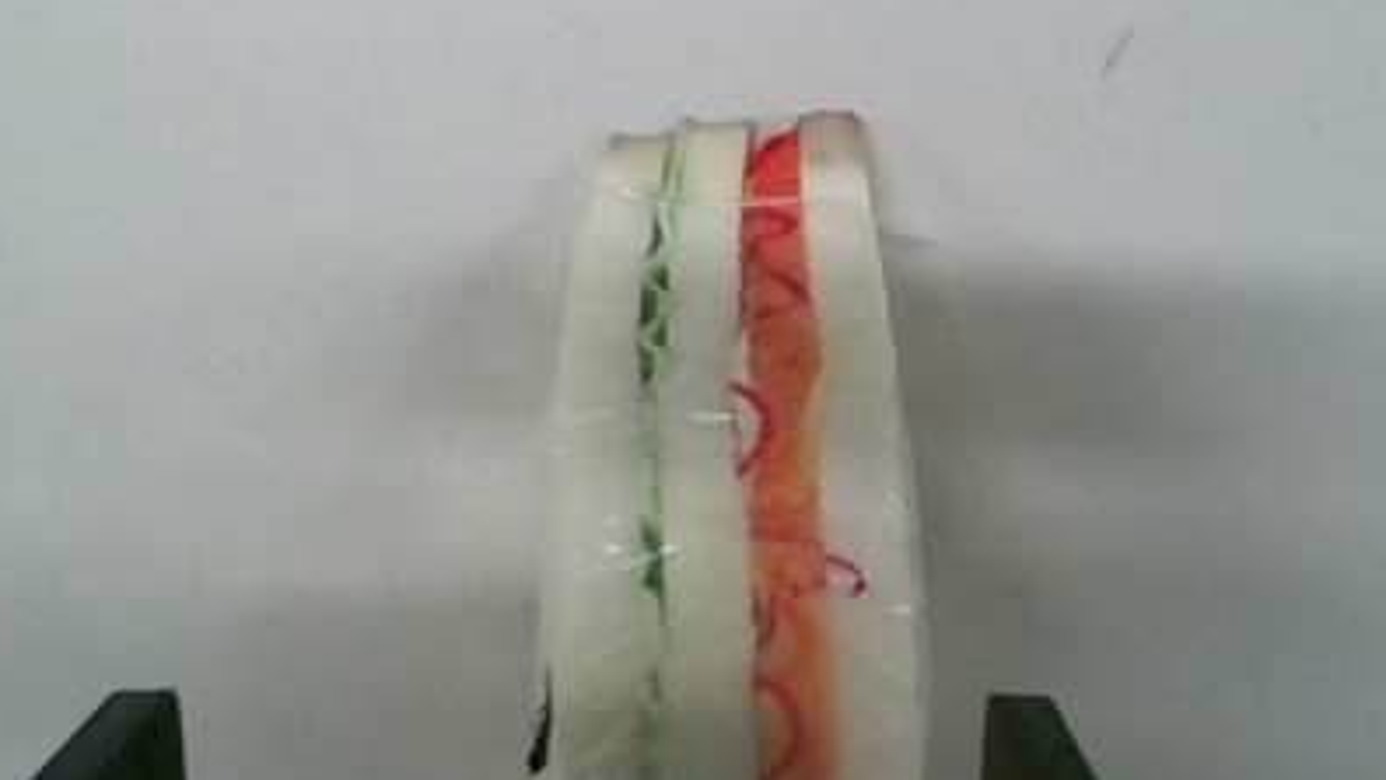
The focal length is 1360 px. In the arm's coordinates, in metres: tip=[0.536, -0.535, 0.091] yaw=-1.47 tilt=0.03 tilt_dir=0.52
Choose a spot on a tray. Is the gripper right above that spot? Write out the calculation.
Tray: at (96, 124)
Where the gripper would land: (595, 708)
Error right in the picture ≈ -0.096 m
Error up in the picture ≈ 0.069 m
Picture right, in the arm's axes = (cos(yaw), sin(yaw)) = (cos(-1.47), sin(-1.47)) = (0.101, -0.995)
Picture up, in the arm's axes = (-sin(yaw), cos(yaw)) = (0.995, 0.101)
Move = error right · picture right + error up · picture up = -0.096 · (0.101, -0.995) + 0.069 · (0.995, 0.101) = (0.059, 0.102) m
New position = tip + move = (0.536, -0.535) + (0.059, 0.102) = (0.595, -0.433) m
Length of the move = √(0.059² + 0.102²) = 0.118 m
Lined up (within 0.02 m)? 0.118 ≥ 0.02, so no
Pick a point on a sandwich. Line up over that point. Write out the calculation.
Sandwich: at (729, 582)
Where the gripper would land: (595, 708)
Error right in the picture ≈ 0.016 m
Error up in the picture ≈ 0.013 m
Picture right, in the arm's axes = (cos(yaw), sin(yaw)) = (cos(-1.47), sin(-1.47)) = (0.101, -0.995)
Picture up, in the arm's axes = (-sin(yaw), cos(yaw)) = (0.995, 0.101)
Move = error right · picture right + error up · picture up = 0.016 · (0.101, -0.995) + 0.013 · (0.995, 0.101) = (0.015, -0.015) m
New position = tip + move = (0.536, -0.535) + (0.015, -0.015) = (0.551, -0.550) m
Length of the move = √(0.015² + (-0.015)²) = 0.021 m
Lined up already (within 0.02 m)? 0.021 ≥ 0.02, so no
